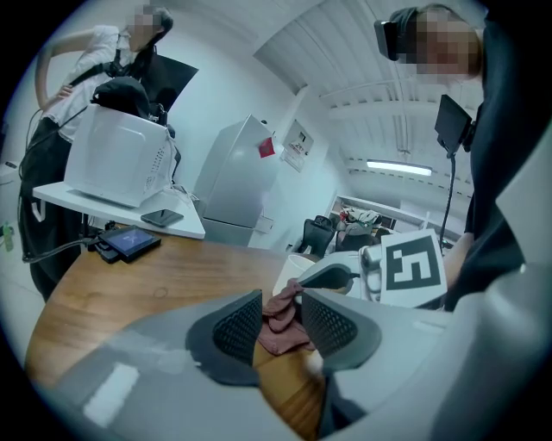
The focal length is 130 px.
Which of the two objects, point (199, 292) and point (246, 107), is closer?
point (199, 292)

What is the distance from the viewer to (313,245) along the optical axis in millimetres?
1802

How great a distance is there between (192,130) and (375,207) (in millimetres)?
3247

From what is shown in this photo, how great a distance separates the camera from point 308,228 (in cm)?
193.1

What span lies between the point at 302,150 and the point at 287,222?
108.1cm

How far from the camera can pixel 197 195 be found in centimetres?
104.4

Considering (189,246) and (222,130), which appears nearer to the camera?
(189,246)

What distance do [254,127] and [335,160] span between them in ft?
6.927

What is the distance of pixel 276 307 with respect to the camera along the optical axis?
16.5cm

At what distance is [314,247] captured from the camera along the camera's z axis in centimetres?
178.1

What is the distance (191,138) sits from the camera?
99.4cm

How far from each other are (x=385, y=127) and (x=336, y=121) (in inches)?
33.99

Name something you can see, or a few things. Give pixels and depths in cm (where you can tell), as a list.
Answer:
- microwave (116,159)
- cloth (279,323): 15.6 cm

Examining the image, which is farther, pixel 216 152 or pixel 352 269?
pixel 216 152

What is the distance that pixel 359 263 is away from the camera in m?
0.163

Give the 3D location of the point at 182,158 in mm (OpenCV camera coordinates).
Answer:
(-917, -602, 1010)

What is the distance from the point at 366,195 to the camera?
297.8 cm

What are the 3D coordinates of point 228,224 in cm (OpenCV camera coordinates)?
(-40.9, 2.2, 101.9)
